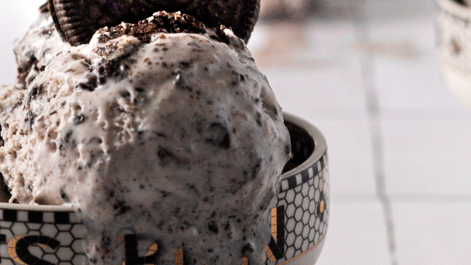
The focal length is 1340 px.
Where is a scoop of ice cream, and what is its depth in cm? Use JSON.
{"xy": [156, 150], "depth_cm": 27.9}
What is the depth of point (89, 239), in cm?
28.3
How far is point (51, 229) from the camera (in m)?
0.283
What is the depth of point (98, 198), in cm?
27.9
